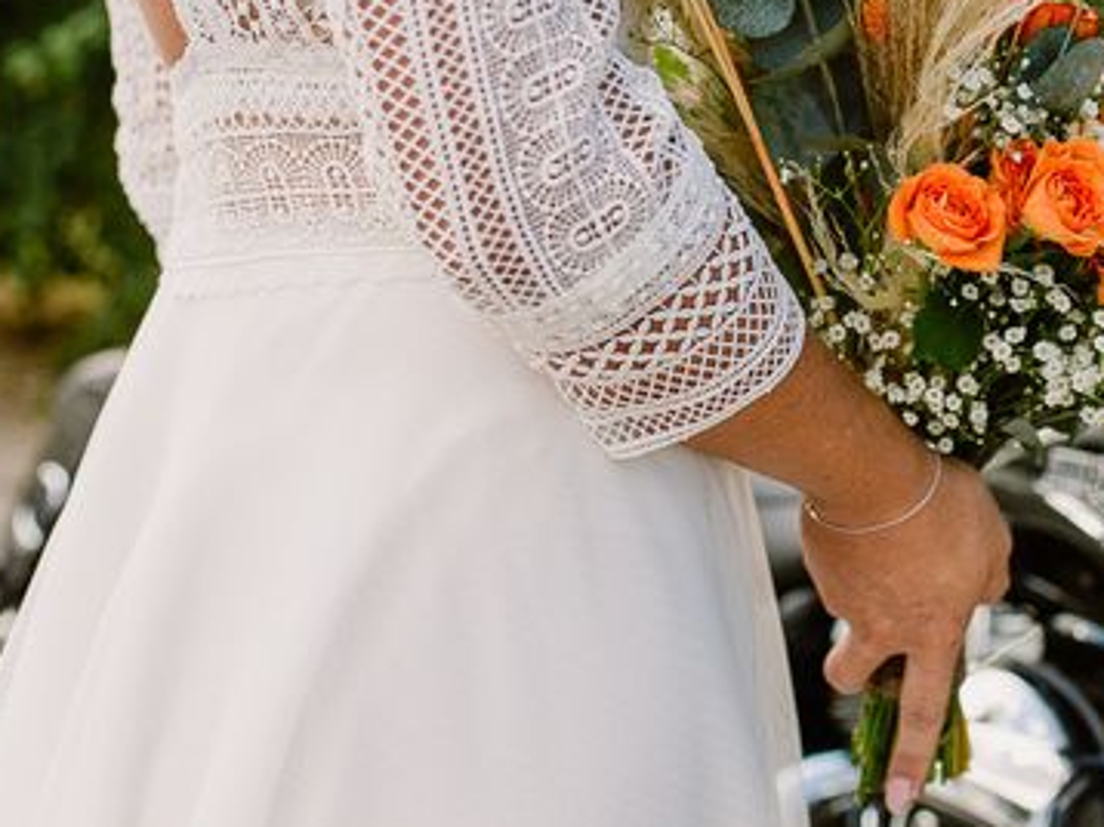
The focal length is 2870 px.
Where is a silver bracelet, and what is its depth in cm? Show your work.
Position in the image: (886, 523)
Edge pixels: (818, 526), (939, 489)
Span in pixels = √((939 - 818)² + (526 - 489)²) = 127 px
Actual span ≈ 5.8 cm
Distance from the camera = focal length × actual span / span in pixels = 2870 × 5.8 / 127 = 131.1 cm
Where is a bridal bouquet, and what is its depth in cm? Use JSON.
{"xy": [920, 32], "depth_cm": 132.2}
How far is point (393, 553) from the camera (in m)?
1.277
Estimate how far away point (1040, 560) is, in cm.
178.8
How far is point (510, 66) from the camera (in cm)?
121.6
